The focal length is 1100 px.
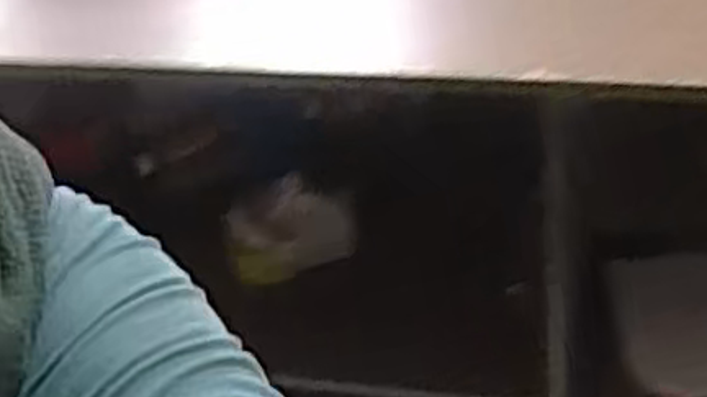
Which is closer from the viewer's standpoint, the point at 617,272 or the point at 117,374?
the point at 117,374

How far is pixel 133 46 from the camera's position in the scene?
1540mm

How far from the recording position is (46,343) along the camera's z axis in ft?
1.05

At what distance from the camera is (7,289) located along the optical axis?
0.29 metres

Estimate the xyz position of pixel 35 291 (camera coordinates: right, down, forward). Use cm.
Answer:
(-8.6, 2.5, 30.2)

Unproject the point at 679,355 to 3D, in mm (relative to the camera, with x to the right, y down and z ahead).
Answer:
(426, 205, 1425)

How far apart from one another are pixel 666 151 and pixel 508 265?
0.25 m

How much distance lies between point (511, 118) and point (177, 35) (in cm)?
47.4

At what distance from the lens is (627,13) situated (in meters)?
0.99

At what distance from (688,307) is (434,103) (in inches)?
16.64

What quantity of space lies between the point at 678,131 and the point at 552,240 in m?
0.23

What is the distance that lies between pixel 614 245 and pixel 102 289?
121.7cm

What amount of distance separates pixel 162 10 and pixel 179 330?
123.4 centimetres

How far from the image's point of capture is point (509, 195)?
1472 mm

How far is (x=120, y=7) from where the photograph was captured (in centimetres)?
151.5

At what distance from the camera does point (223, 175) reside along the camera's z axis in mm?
1540

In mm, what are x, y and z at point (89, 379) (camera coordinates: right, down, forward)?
(-75, 52, 317)

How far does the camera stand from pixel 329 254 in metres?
1.40

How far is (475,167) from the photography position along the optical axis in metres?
1.49
